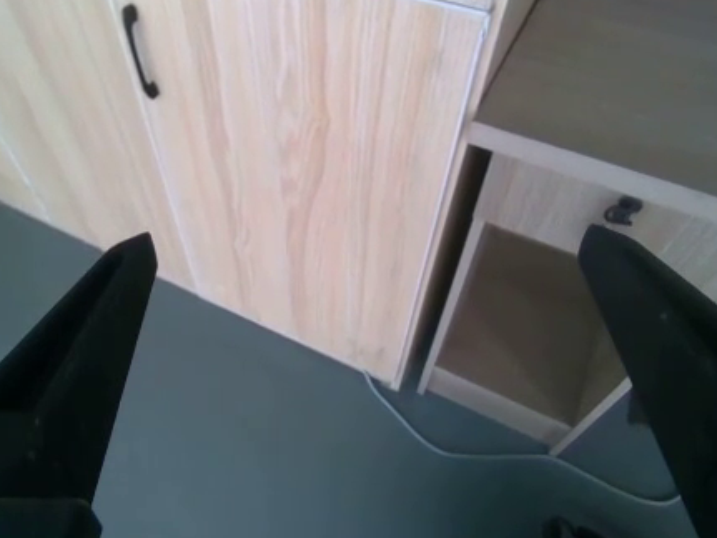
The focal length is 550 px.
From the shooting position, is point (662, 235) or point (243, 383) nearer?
point (662, 235)

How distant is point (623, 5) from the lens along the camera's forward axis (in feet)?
2.387

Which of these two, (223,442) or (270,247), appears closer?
(270,247)

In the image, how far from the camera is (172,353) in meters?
1.173

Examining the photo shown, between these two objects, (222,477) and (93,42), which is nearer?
(93,42)

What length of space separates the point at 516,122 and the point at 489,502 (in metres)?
0.762

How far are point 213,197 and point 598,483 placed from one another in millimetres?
907

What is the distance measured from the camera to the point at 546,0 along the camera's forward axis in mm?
726

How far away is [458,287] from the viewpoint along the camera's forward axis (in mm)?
831

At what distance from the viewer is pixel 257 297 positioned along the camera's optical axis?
1.033 m

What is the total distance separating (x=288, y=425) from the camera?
1100 millimetres

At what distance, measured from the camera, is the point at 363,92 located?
23.56 inches

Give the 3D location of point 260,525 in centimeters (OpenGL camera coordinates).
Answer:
(-18.5, -47.9, -98.1)

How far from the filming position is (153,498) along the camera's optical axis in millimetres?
989

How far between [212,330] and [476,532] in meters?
0.688

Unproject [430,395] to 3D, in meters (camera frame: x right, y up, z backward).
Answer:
(0.148, -0.271, -1.159)

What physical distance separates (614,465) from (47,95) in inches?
49.40
